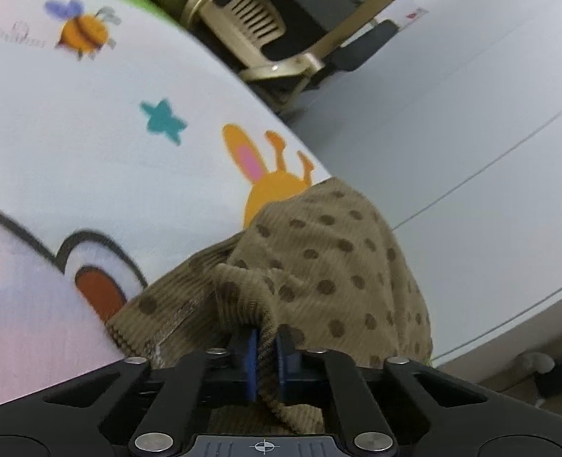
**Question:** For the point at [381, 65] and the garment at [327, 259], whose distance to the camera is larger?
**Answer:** point at [381, 65]

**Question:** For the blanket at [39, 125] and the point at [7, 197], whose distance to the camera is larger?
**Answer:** blanket at [39, 125]

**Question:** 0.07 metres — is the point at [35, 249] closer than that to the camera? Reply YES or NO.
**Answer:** NO.

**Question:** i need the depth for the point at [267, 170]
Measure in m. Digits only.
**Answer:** 0.338

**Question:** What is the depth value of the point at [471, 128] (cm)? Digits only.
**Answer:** 87.9

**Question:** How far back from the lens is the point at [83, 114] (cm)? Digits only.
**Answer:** 19.6

